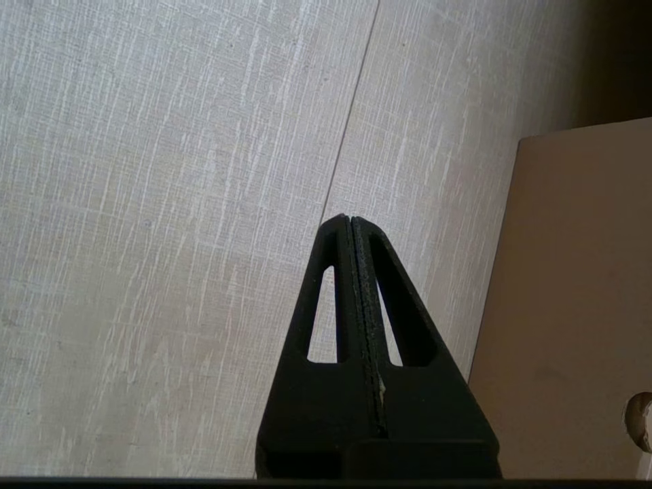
**Question:** Which object has the greater depth, the spot at pixel column 578, row 39 or the box at pixel column 589, row 272?
**Answer:** the spot at pixel column 578, row 39

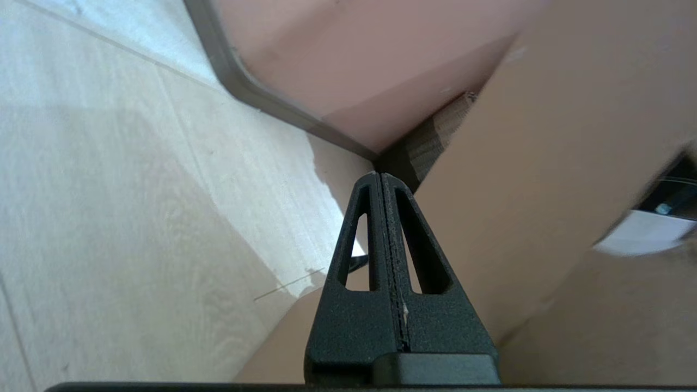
**Question:** Which object has the greater depth, the spot at pixel column 497, row 45 or the spot at pixel column 206, row 371?
**Answer:** the spot at pixel column 497, row 45

